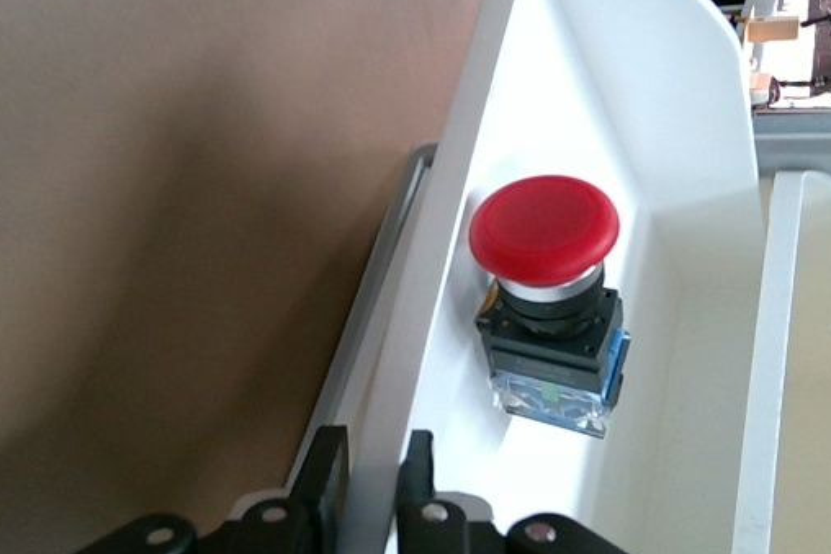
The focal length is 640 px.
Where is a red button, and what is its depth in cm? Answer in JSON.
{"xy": [543, 227], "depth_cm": 16.7}
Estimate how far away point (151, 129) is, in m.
0.25
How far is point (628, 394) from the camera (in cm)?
31.0
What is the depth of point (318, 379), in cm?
35.8
